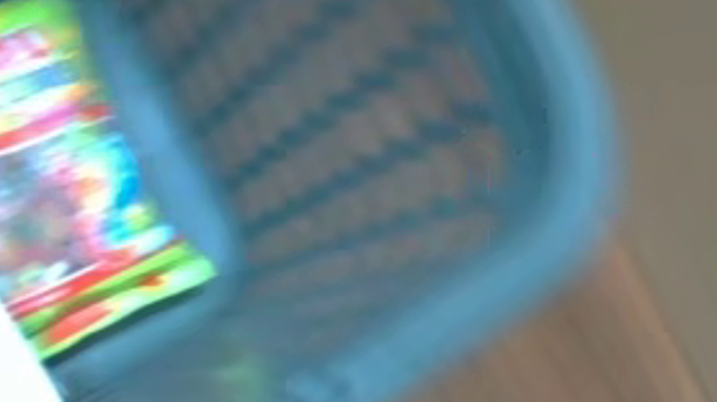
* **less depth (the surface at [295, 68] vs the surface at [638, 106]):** The surface at [295, 68]
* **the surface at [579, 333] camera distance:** 64.8 centimetres
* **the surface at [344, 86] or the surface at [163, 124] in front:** The surface at [344, 86]
